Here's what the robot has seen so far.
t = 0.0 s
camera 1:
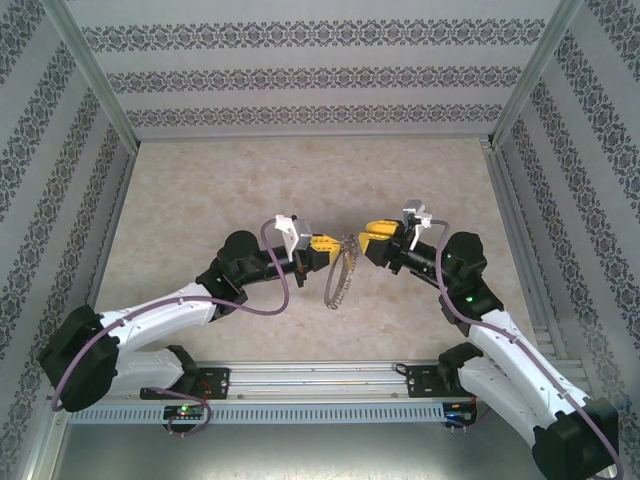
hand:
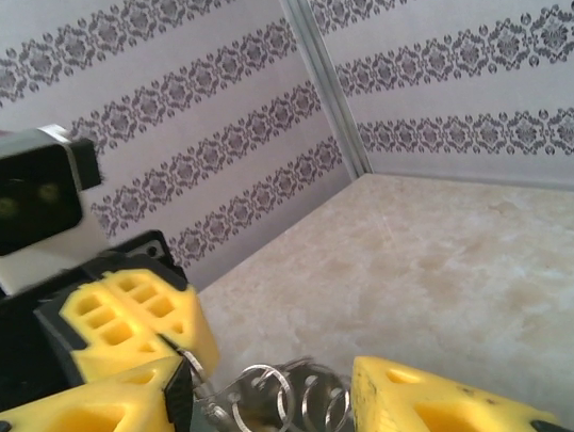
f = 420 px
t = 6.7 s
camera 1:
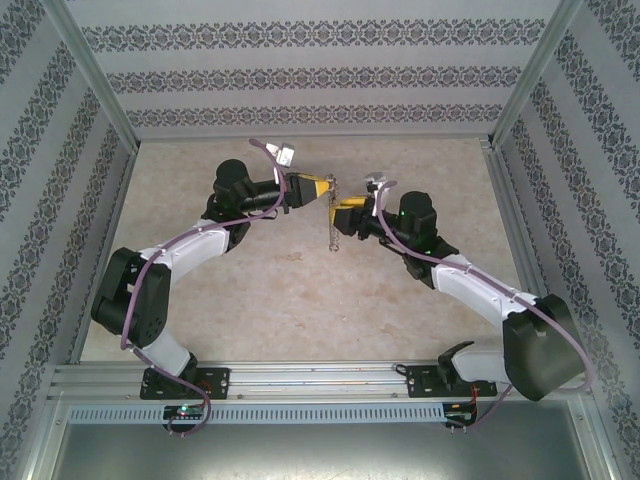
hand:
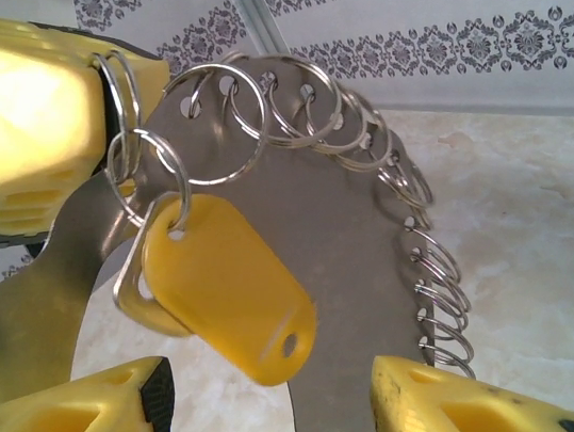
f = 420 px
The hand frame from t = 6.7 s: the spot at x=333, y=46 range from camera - 0.709m
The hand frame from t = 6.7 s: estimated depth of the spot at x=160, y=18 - 0.685m
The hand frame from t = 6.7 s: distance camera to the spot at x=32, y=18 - 0.136m
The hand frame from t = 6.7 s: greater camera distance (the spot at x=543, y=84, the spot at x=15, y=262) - The spot at x=15, y=262
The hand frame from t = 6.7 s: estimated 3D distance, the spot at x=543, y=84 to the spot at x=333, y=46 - 0.331m
